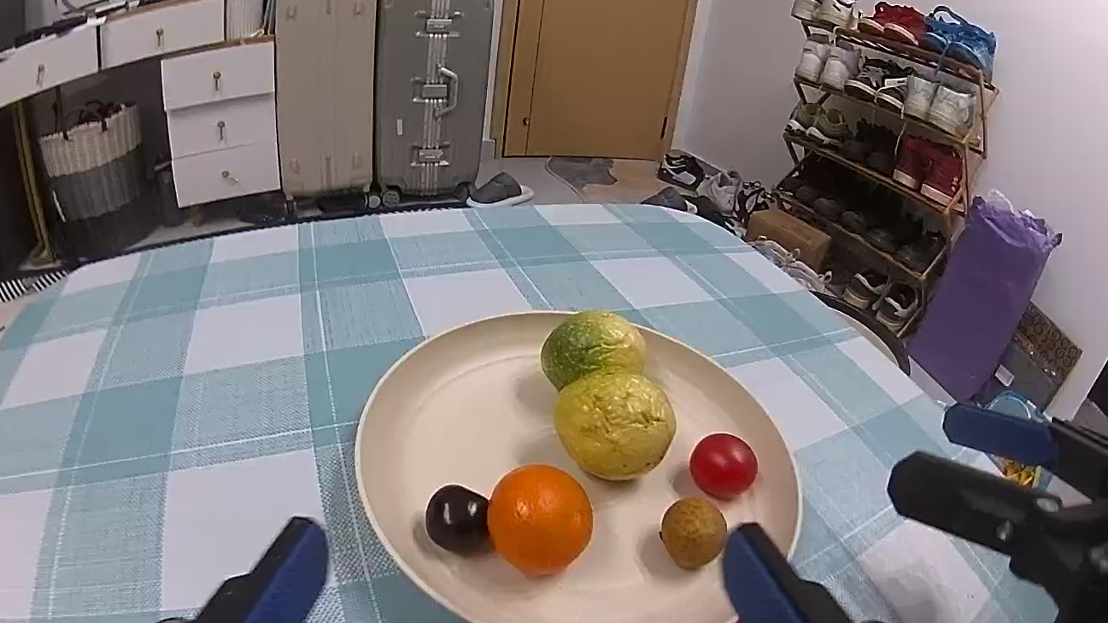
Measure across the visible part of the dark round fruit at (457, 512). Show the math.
True span ≈ 2.6 cm
Endpoints: (457, 485), (457, 553)
Span in pixels = 553 - 485 = 68 px
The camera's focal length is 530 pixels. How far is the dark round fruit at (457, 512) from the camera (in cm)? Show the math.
Depth = focal length * true span / span in pixels = 530 * 2.6 / 68 = 20.3 cm
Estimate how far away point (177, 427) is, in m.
0.231
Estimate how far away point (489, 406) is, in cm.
26.5
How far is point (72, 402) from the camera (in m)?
0.230
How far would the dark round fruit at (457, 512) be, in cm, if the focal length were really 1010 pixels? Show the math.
Depth = focal length * true span / span in pixels = 1010 * 2.6 / 68 = 38.6 cm
